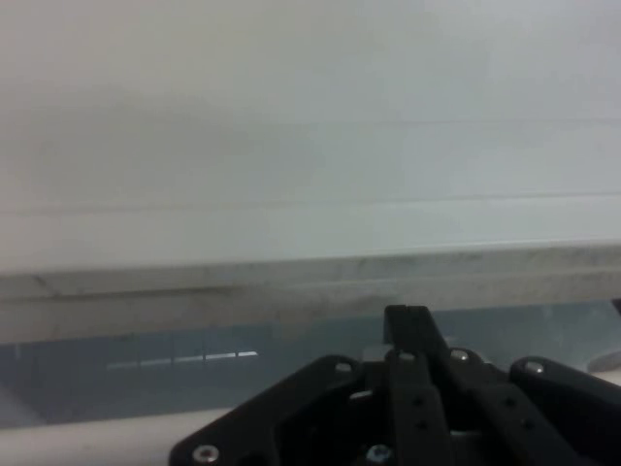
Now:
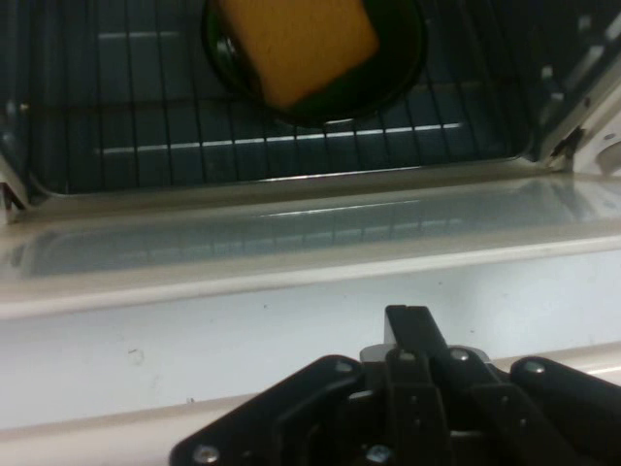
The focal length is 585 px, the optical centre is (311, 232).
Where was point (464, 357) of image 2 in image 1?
on the gripper
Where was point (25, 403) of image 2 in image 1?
out of view
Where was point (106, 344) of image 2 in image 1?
out of view
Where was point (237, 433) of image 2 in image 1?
on the gripper
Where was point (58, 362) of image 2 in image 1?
out of view
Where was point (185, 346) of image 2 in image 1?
out of view
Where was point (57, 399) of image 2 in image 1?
out of view
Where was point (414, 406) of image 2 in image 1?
on the gripper
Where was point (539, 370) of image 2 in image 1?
on the gripper
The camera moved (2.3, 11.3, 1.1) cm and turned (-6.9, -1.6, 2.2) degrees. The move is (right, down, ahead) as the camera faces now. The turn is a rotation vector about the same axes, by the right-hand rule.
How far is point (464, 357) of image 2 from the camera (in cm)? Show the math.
Same point in image 1: it moves with the camera, so can't triangulate
Estimated depth ≈ 13.9 cm
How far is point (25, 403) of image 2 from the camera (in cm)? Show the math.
Same point in image 1: out of view, so can't triangulate
Estimated depth ≈ 39.9 cm
